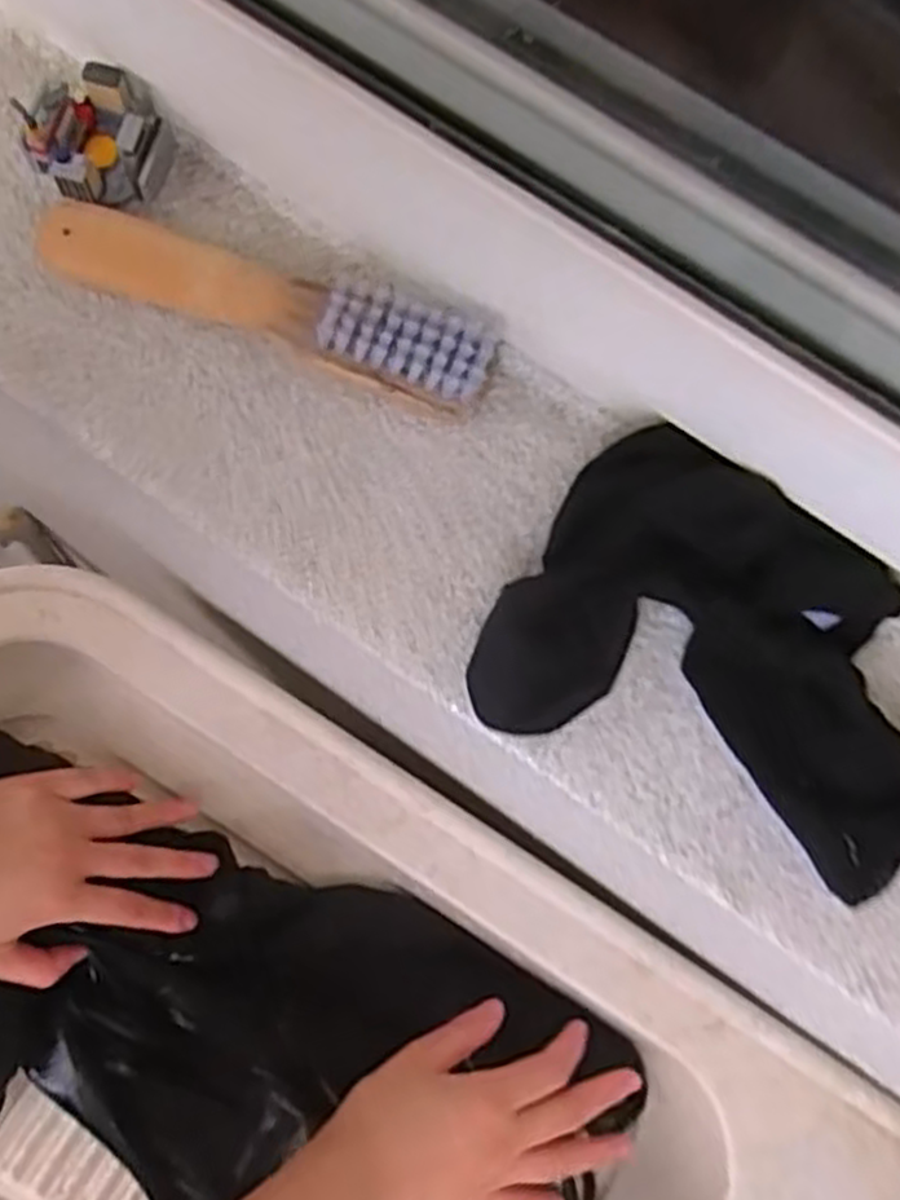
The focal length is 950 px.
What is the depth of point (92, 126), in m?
0.397
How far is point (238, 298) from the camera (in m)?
0.391
